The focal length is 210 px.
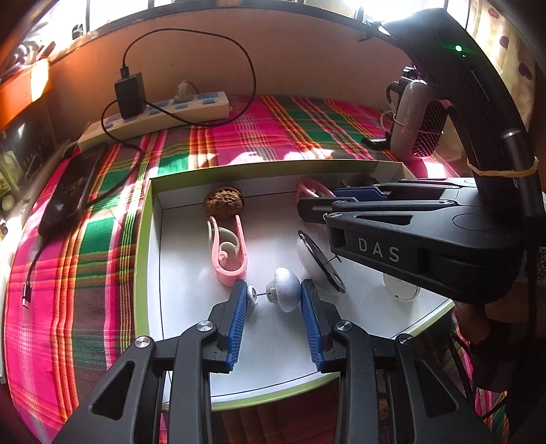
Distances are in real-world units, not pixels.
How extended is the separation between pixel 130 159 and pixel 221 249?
0.192 metres

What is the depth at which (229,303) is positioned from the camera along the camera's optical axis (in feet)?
0.311

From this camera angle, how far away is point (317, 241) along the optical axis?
0.511ft

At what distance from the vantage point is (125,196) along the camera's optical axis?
167 millimetres

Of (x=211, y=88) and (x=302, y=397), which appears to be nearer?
(x=302, y=397)

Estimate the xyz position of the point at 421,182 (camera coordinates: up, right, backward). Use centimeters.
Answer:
(3.6, 10.7, -12.1)

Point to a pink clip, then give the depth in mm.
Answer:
[312,189], 165 mm

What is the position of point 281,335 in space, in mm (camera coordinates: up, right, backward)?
(-61, 5, -114)

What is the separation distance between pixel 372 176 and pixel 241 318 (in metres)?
0.179

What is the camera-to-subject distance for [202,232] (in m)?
0.149

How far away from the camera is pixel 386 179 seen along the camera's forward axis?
0.201 metres

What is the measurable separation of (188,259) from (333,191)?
12.1 cm

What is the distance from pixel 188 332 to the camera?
73mm

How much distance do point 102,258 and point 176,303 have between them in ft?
0.265

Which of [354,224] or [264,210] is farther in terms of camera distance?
[264,210]

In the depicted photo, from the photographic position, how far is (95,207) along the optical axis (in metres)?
0.155

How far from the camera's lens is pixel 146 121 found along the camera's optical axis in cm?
22.9

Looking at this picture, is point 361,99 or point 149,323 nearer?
point 149,323
